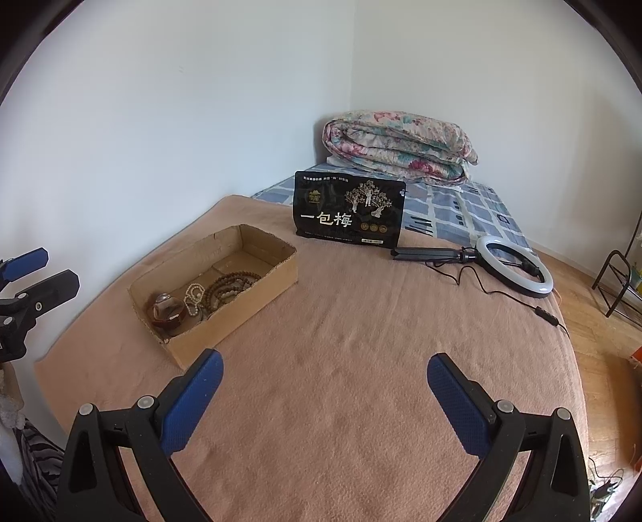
depth of the folded floral quilt at (x=401, y=145) ... 98.1 cm
the folded tripod at (x=514, y=264) observed depth ... 50.9 cm
camera distance the black snack bag at (x=349, y=209) minus the brown strap at (x=167, y=313) ... 17.6 cm
the shallow cardboard box at (x=256, y=298) depth from viewpoint ... 34.8 cm
the folded floral quilt at (x=401, y=145) to the brown strap at (x=167, y=313) straight line ... 111.5 cm
the spot at pixel (x=301, y=147) camera depth ... 100.9 cm
